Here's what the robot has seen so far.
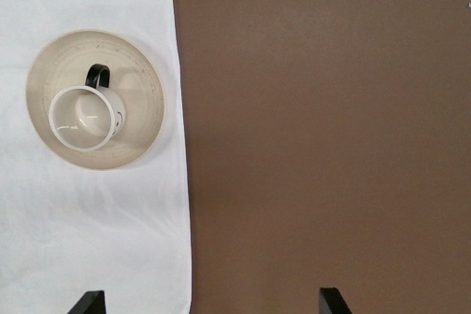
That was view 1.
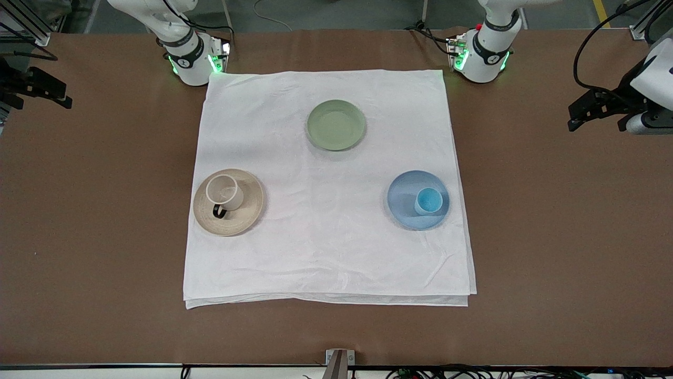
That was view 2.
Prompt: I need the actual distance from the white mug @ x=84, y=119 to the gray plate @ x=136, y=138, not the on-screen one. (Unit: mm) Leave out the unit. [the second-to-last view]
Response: 92

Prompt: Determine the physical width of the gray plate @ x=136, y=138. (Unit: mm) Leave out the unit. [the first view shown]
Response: 226

